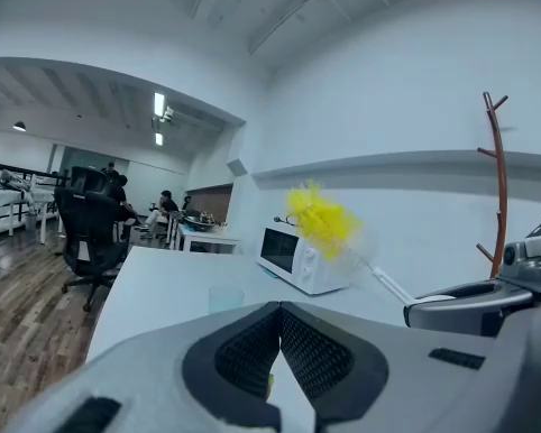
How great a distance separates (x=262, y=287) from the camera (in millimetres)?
640

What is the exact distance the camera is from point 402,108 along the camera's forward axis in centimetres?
71.7

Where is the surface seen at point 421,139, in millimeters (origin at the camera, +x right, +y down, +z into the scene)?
(750, -393, 628)

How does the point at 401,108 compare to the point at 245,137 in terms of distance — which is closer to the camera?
the point at 401,108

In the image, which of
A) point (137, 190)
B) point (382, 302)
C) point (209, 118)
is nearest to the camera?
point (382, 302)

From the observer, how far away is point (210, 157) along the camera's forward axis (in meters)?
4.04

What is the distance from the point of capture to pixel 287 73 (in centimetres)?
178.9

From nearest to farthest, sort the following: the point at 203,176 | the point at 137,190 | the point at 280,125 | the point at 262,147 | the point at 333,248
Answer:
the point at 333,248
the point at 280,125
the point at 262,147
the point at 203,176
the point at 137,190

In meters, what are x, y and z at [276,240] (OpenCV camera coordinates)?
(0.030, 0.119, 0.819)

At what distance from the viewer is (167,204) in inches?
145.23

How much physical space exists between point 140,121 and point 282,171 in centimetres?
569.6

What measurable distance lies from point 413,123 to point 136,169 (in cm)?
694.1

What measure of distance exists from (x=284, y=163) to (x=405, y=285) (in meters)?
1.29

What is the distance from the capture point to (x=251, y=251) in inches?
74.87

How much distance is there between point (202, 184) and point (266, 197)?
289.3 centimetres

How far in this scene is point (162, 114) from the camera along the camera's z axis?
3.20 metres

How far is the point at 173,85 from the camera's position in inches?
55.92

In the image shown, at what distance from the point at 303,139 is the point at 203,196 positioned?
3.48 meters

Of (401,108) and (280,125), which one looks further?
(280,125)

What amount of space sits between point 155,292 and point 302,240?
0.54 m

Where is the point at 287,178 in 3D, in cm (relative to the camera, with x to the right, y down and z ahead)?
(16.9, -37.0, 162.8)

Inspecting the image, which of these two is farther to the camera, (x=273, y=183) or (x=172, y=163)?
(x=172, y=163)

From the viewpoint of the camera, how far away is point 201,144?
5186mm
